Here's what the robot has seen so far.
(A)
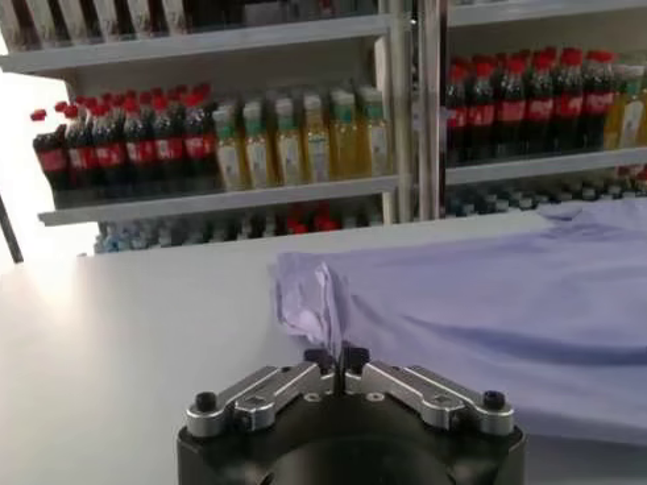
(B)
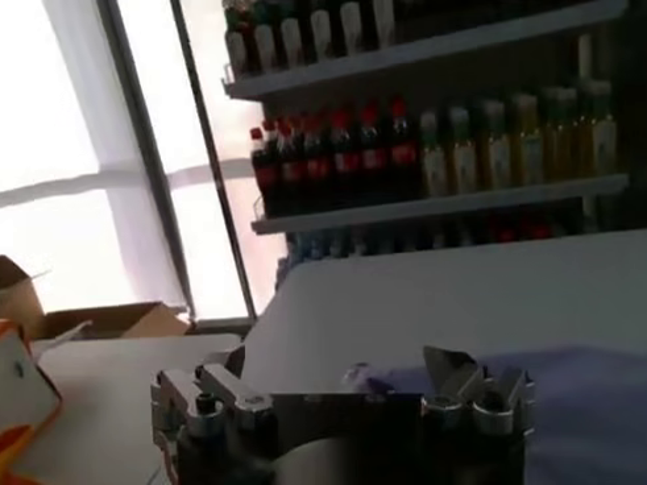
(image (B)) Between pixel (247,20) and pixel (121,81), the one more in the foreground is pixel (247,20).
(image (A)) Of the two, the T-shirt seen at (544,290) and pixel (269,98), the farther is pixel (269,98).
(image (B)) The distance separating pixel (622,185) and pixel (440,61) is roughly 23.5 inches.
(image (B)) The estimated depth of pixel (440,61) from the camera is 50.2 inches.
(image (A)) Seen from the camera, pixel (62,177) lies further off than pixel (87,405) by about 28.9 inches.
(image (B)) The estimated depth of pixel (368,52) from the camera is 40.6 inches.
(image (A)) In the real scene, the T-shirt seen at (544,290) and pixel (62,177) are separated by 42.2 inches, point to point.
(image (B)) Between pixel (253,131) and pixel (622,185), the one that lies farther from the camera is pixel (253,131).
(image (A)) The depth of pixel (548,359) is 11.6 inches.
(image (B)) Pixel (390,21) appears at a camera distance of 39.3 inches.
